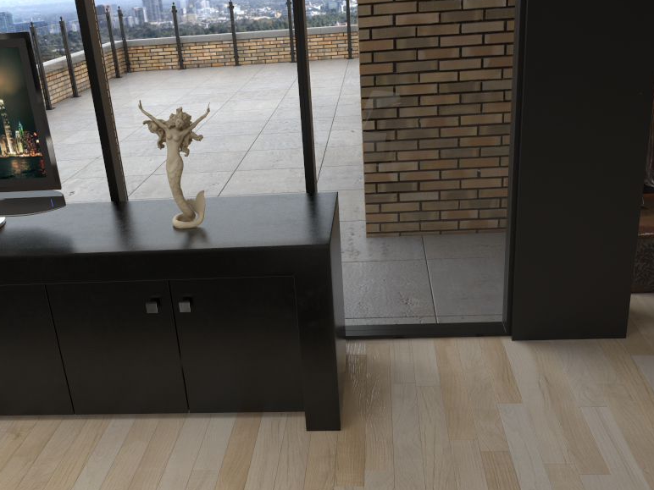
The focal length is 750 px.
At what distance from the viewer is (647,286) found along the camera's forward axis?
3.70 m

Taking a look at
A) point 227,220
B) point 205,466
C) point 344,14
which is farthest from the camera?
point 344,14

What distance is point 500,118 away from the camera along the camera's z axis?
3.10 metres

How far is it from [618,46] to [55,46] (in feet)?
7.27

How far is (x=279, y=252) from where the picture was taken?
8.22 ft

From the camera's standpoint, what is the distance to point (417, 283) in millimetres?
3369

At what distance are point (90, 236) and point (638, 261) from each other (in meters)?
2.55

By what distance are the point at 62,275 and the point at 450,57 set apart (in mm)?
1703

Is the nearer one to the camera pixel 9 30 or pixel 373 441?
pixel 373 441

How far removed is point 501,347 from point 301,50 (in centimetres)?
152

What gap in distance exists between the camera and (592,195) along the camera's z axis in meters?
3.08

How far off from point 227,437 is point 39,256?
94cm

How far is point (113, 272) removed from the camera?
2568 mm

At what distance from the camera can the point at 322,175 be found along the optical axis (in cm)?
322

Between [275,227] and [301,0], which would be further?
[301,0]

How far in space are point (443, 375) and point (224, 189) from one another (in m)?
1.23

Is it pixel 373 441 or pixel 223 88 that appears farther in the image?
pixel 223 88

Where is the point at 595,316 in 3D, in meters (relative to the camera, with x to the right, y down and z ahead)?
(1.17, 0.31, 3.27)

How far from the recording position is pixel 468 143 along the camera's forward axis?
3.14m

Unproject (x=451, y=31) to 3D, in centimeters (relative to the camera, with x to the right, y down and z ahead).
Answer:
(49, -83, 300)

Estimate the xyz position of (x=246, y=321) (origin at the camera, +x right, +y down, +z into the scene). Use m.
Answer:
(-0.29, 0.28, 2.70)

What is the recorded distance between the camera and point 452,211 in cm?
325

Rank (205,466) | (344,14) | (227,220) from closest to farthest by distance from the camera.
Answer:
1. (205,466)
2. (227,220)
3. (344,14)
